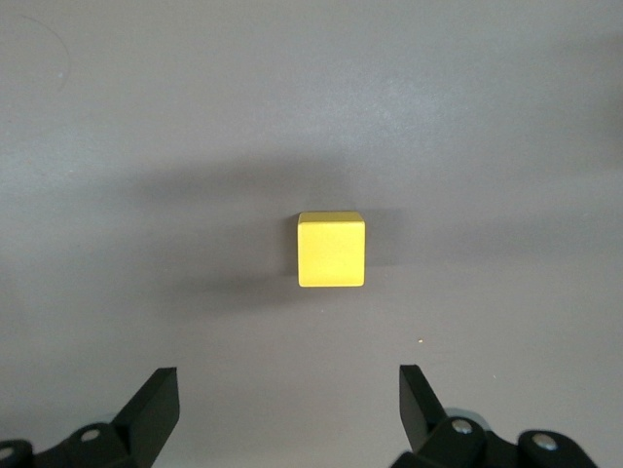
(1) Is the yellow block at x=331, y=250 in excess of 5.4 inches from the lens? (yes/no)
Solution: Yes
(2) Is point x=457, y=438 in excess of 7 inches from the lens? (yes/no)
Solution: No
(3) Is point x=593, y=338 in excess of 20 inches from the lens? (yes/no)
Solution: No
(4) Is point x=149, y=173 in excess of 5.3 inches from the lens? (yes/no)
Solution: Yes
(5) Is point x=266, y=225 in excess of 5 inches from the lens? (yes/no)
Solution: Yes
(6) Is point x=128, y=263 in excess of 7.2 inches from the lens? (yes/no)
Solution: Yes
